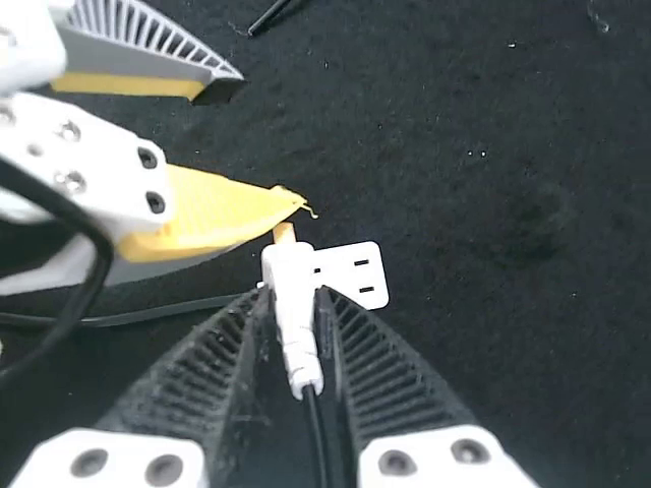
**Question:** depth check: the single two-slot socket @ column 351, row 272 vs the point at column 557, row 224, which is farther
Use a full sentence.
**Answer:** Of the single two-slot socket @ column 351, row 272 and the point at column 557, row 224, the one with the larger depth is the point at column 557, row 224.

**Question:** In this image, is the point at column 70, row 29 over 6.2 cm away from the camera?
**Answer:** Yep.

**Question:** Checking: how far is the point at column 518, row 305 from my camera right now in cm? Use a full sentence.
**Answer:** The distance from the camera to the point at column 518, row 305 is 22.6 cm.

**Question:** Camera distance of the point at column 276, row 212 in cm? Use a full sentence.
**Answer:** The camera sees the point at column 276, row 212 at a depth of 13.7 cm.

**Question:** distance the point at column 181, row 362 and the single two-slot socket @ column 351, row 272
In cm, please. Use a full sentence.
**Answer:** In the real scene, the point at column 181, row 362 and the single two-slot socket @ column 351, row 272 are separated by 11.6 cm, point to point.

